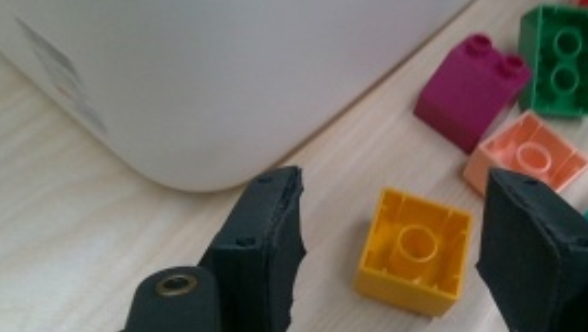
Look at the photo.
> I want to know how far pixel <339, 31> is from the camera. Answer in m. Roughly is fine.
about 0.15 m
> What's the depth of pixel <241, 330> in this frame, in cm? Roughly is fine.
about 8 cm
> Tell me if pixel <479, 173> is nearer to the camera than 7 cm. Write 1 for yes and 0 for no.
0
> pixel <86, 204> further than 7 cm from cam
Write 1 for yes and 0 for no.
1
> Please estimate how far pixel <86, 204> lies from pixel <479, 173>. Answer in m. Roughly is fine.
about 0.15 m
